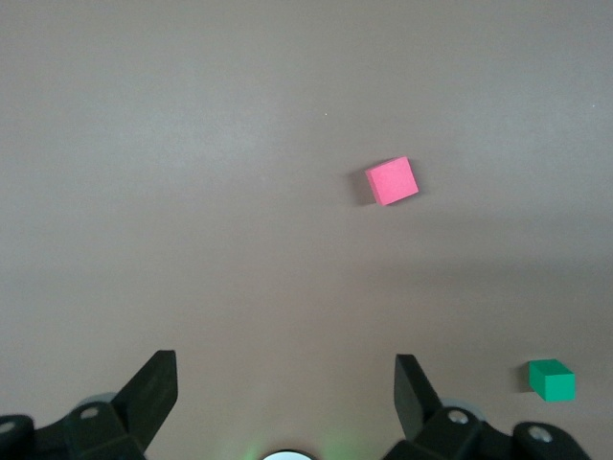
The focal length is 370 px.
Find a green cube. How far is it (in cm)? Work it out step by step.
Pixel: (553, 379)
Edges: (551, 359), (551, 402)
Span in the image = 402 − 359 = 43 px
Real span ≈ 7.2 cm
Depth = focal length × real span / span in the image = 370 × 7.2 / 43 = 62.0 cm
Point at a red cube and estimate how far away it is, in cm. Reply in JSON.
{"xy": [394, 181], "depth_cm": 56.8}
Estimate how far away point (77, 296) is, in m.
0.68
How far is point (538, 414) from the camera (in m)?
0.69
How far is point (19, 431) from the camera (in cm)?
9.6
